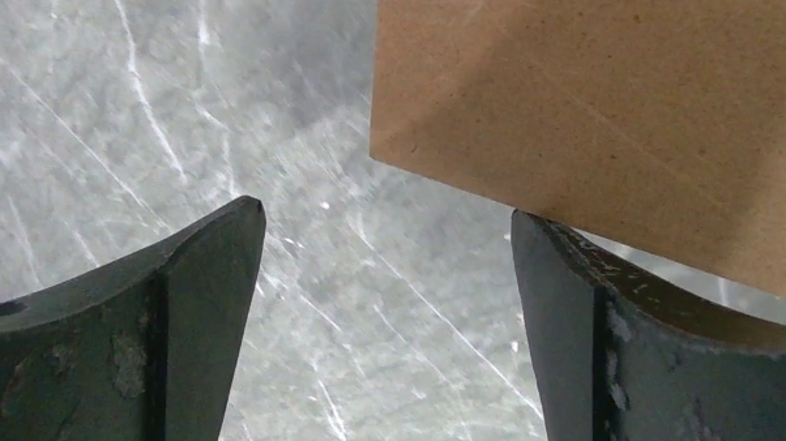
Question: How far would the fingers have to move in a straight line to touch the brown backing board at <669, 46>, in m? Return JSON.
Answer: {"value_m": 0.080}

